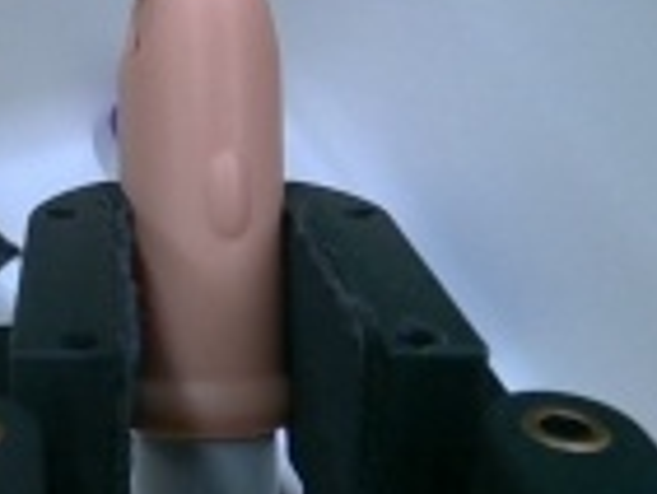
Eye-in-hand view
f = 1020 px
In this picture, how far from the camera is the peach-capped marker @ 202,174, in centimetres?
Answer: 9.7 centimetres
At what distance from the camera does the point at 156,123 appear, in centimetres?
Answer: 10.1 centimetres
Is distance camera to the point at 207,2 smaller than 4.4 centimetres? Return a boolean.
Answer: False
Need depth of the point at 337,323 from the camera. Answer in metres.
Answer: 0.083 metres
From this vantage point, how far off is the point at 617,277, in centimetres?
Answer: 24.7 centimetres
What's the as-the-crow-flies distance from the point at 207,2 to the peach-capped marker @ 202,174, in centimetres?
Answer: 2.1 centimetres
